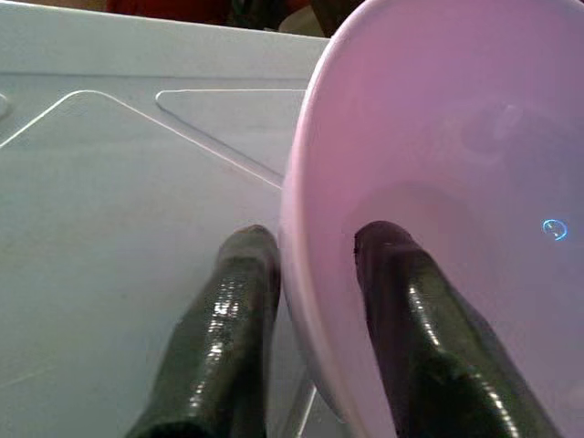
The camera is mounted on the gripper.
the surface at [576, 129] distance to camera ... 14.0cm
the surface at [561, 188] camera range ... 14.6cm
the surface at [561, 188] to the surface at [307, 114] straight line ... 12.5cm
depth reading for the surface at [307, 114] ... 7.7cm
